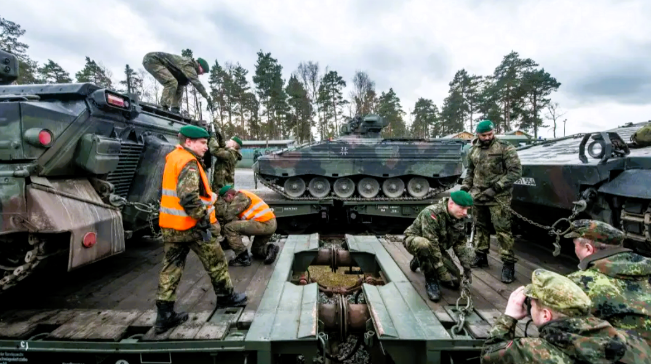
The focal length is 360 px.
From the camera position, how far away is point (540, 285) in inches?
70.7

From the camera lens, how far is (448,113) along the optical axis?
4412 cm

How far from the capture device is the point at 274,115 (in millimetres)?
38469

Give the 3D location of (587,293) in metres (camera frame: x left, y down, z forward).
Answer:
(-1.52, 0.65, 2.07)

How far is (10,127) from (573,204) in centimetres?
556

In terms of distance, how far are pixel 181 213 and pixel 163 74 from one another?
4.50 metres

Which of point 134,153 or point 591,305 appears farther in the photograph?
point 134,153

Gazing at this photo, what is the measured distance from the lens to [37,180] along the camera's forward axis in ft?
9.53

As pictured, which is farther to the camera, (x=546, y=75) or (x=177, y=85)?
(x=546, y=75)

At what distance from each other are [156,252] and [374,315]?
3636 mm

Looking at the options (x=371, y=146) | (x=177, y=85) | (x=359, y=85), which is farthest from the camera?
(x=359, y=85)

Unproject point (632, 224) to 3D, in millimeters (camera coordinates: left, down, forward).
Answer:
(-2876, 394, 3328)

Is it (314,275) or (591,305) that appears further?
(314,275)

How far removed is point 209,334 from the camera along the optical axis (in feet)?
8.79

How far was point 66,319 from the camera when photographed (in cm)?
299

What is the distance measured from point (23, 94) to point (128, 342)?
94.9 inches

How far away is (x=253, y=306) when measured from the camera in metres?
3.21

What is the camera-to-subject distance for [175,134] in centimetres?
526

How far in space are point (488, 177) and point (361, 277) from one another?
2.00m

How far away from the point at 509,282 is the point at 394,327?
6.24ft

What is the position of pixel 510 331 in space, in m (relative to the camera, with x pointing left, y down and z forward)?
(-1.04, 0.84, 2.01)

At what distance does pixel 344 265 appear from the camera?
4.82 metres

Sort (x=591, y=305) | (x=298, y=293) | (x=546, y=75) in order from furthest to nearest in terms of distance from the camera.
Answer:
(x=546, y=75) > (x=298, y=293) > (x=591, y=305)
